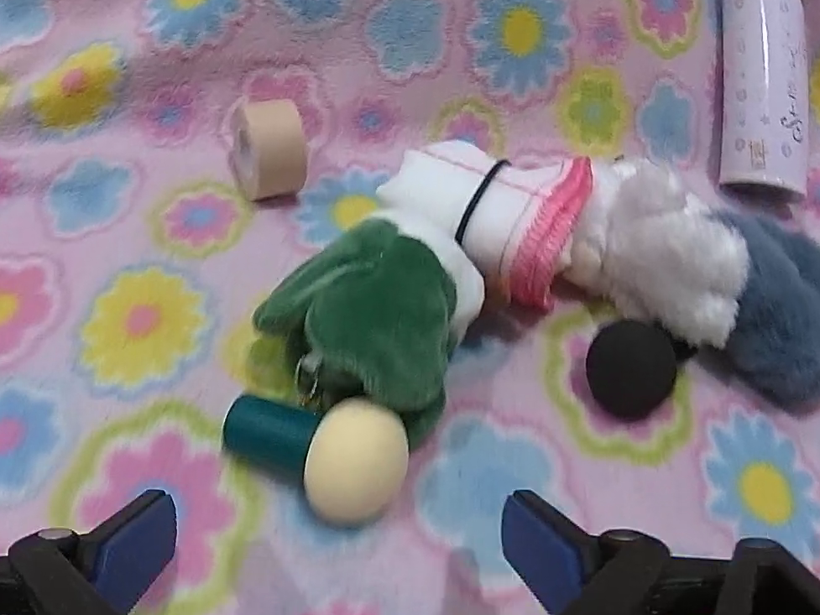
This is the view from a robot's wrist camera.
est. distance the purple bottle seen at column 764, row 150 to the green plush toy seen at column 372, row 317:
30.2 cm.
